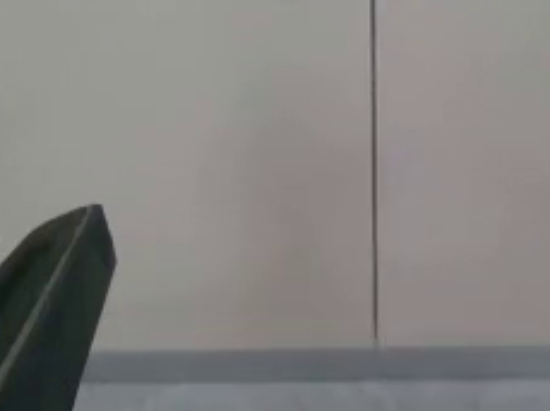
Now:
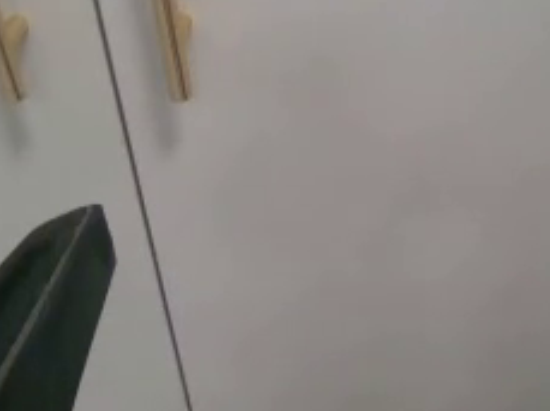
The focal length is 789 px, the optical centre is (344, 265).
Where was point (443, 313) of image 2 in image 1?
out of view
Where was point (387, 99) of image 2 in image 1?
out of view
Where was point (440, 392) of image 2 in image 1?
out of view
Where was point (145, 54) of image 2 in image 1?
out of view
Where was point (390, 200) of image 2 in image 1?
[544, 26]
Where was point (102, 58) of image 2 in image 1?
out of view
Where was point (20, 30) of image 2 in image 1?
out of view
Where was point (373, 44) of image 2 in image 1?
out of view
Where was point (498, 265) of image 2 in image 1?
out of view
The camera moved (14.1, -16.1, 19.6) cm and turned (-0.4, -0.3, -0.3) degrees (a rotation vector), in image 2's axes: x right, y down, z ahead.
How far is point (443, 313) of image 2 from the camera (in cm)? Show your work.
In image 1: out of view, so can't triangulate
Depth by eye ≈ 49.3 cm
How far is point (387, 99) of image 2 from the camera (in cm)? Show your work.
In image 1: out of view, so can't triangulate
Depth by eye ≈ 39.2 cm
